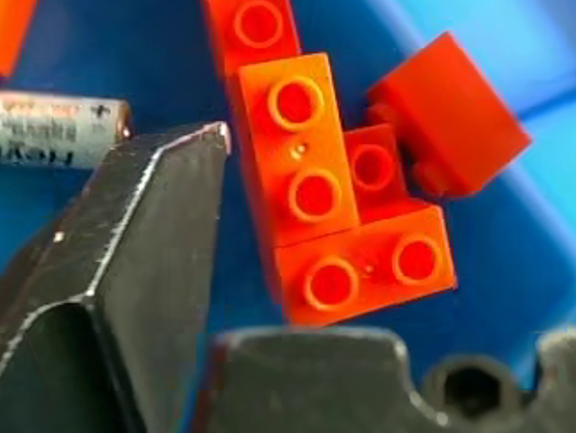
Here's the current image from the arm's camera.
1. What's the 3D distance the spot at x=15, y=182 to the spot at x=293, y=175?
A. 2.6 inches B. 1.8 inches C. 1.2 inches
A
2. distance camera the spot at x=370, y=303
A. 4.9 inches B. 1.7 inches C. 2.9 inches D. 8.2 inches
A
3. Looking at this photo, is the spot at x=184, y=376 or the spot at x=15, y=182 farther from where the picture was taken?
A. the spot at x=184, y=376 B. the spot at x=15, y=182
B
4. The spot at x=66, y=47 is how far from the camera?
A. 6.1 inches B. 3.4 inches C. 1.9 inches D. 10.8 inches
A
